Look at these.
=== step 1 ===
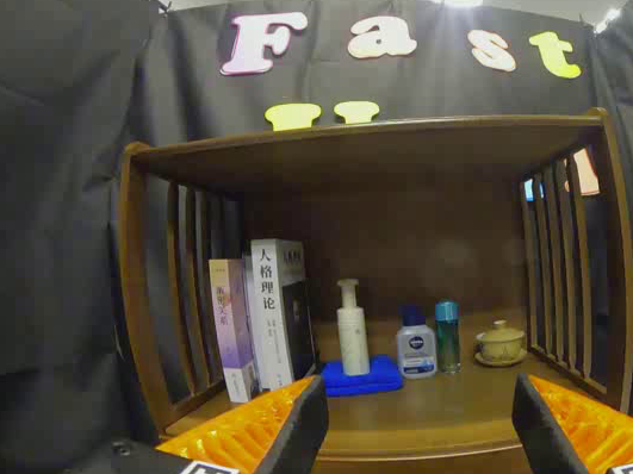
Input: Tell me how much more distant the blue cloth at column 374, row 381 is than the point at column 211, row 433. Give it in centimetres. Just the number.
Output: 43.8
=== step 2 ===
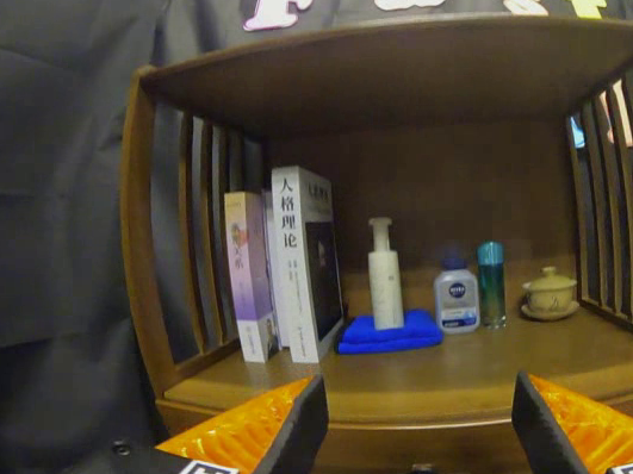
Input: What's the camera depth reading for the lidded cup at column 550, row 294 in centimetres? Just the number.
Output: 47.3
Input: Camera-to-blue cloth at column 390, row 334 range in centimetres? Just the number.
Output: 48.0
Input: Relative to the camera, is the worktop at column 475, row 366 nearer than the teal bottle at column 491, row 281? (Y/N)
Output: Y
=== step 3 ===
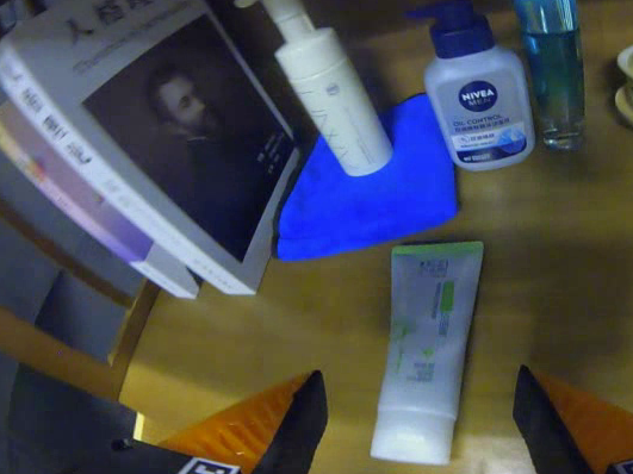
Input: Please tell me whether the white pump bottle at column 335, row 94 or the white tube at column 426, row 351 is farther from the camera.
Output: white pump bottle
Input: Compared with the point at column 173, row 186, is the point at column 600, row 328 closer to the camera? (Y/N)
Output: Y
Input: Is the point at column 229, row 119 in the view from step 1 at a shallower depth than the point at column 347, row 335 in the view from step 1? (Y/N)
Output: N
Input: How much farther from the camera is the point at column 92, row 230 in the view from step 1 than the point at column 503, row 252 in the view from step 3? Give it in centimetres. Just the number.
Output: 71.9
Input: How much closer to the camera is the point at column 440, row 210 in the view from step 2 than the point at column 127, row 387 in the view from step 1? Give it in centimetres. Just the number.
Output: 24.8
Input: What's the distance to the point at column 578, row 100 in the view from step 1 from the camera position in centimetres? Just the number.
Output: 115.5
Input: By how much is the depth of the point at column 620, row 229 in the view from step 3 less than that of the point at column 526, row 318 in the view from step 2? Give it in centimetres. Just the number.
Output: 33.4
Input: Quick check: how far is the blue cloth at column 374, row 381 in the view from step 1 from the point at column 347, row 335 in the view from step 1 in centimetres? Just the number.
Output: 10.0
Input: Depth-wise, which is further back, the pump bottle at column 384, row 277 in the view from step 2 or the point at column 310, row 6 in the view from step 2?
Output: point at column 310, row 6 in the view from step 2
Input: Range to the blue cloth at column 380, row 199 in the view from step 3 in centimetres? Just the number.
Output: 26.2
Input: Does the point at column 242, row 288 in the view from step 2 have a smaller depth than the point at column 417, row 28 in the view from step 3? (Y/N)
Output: N
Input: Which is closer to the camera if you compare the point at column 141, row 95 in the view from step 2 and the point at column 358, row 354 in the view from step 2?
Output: point at column 141, row 95 in the view from step 2
